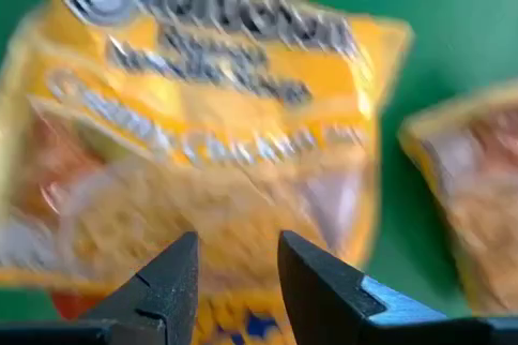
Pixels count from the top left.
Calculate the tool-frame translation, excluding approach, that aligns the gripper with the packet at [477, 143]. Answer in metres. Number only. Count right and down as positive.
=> 0.109, -0.022
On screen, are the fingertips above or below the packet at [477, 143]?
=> below
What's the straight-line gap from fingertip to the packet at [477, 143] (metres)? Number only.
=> 0.126
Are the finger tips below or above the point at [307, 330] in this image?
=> above
